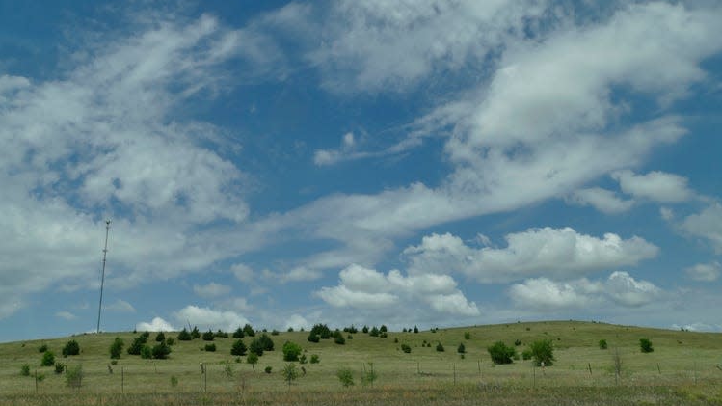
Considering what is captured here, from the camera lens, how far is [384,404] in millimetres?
31168

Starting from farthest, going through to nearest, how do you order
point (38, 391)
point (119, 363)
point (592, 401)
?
point (119, 363)
point (38, 391)
point (592, 401)

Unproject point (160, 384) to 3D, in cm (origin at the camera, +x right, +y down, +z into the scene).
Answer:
(-1622, 1467, 4803)

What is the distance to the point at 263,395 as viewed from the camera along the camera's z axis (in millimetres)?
36915

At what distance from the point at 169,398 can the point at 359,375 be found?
80.3 ft

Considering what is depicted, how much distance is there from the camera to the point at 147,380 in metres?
51.4

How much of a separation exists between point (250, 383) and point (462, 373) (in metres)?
21.4

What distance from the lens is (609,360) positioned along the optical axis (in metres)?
73.2

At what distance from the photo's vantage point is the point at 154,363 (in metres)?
69.1

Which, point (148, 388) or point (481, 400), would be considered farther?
point (148, 388)

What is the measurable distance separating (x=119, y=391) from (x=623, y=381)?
3819 cm

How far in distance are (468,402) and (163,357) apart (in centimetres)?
5447

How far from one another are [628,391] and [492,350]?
4153 centimetres

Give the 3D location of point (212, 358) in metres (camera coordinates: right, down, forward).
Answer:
(-19.00, 19.86, 76.04)

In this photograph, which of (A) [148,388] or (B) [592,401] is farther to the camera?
(A) [148,388]

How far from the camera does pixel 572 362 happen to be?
246 ft

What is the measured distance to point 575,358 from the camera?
79953 millimetres

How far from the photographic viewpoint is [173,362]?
234ft

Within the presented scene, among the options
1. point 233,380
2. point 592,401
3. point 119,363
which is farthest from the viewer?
point 119,363

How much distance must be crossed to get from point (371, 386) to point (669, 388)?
20.5 metres

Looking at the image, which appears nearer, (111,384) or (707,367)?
(111,384)

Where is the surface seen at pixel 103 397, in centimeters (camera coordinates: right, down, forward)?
(-1564, 1184, 3603)

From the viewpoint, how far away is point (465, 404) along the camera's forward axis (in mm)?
30898
